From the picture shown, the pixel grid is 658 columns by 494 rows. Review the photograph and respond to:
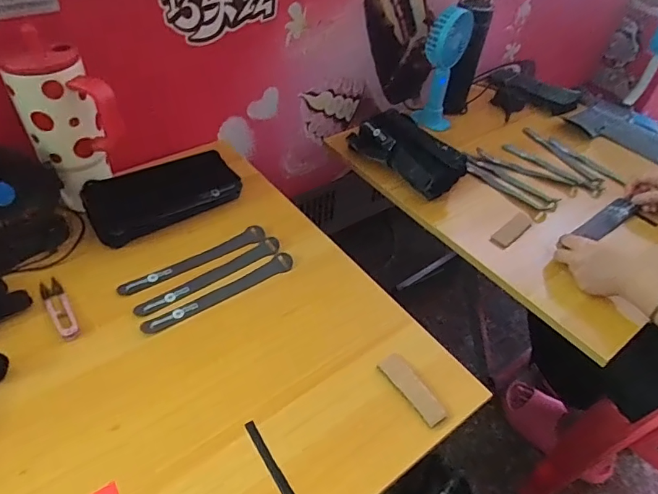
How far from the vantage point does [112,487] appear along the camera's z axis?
41.3 centimetres

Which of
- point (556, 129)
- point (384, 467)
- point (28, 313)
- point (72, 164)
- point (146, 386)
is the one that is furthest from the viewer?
point (556, 129)

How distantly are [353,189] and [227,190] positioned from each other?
2.373 feet

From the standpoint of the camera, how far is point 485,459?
1021mm

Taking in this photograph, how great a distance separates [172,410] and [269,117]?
557 mm

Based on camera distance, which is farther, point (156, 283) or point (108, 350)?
point (156, 283)

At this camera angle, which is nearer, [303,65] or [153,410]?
[153,410]

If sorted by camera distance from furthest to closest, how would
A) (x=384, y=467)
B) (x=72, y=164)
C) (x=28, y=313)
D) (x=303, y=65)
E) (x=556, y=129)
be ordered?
(x=556, y=129) > (x=303, y=65) > (x=72, y=164) > (x=28, y=313) > (x=384, y=467)

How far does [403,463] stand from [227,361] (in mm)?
208

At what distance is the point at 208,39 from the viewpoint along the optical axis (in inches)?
27.11

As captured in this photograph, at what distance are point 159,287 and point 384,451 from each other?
1.075 feet

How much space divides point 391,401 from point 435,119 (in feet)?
2.063

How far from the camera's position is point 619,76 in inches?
55.63

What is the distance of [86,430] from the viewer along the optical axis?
17.59 inches

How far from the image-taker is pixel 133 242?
62.2cm

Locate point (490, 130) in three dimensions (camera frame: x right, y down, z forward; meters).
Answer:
(0.337, -0.242, 0.964)

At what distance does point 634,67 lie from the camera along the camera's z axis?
1.271 meters

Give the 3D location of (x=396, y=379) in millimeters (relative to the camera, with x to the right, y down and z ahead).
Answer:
(73, 143, 502)

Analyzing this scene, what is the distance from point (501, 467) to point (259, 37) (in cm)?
99.1

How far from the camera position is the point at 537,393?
1061mm

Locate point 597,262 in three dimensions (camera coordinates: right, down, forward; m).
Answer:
(0.376, 0.022, 0.647)

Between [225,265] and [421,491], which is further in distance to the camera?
[421,491]

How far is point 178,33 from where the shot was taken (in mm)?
660
